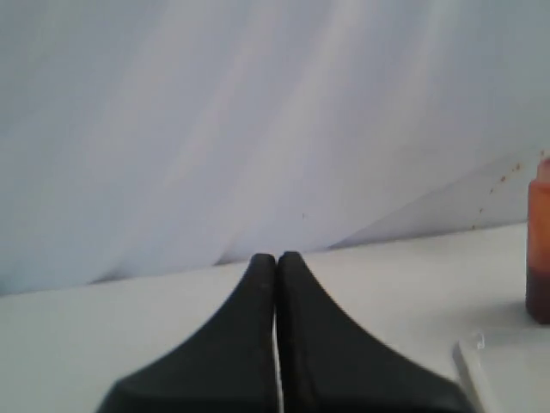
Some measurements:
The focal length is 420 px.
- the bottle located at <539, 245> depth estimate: 470 mm
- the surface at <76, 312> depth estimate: 631 mm
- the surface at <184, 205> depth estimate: 664 mm
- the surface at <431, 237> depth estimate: 719 mm
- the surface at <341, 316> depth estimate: 85 mm
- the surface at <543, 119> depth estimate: 683 mm
